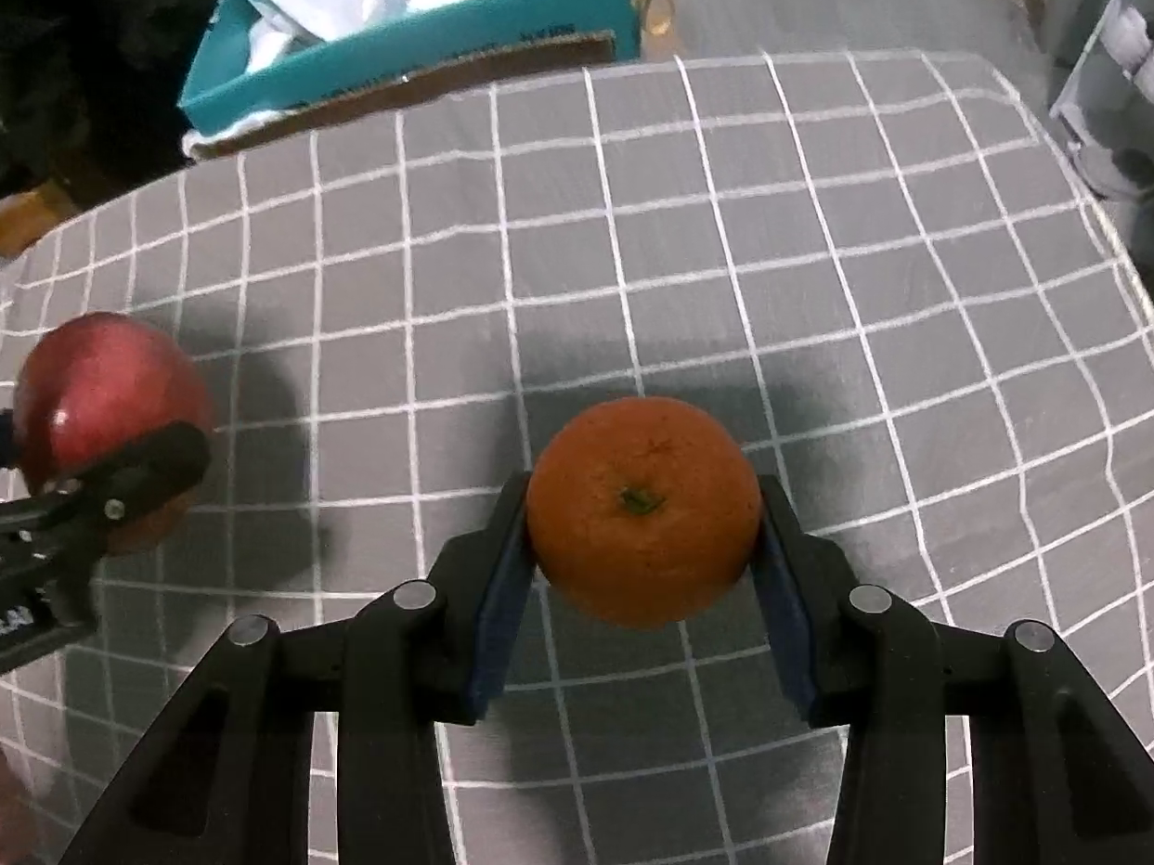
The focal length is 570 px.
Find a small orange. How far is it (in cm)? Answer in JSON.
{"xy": [643, 498], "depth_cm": 9.0}
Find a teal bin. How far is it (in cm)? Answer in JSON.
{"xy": [591, 0], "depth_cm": 33.9}
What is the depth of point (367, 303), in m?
0.204
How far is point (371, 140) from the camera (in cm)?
21.1
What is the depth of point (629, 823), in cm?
12.8
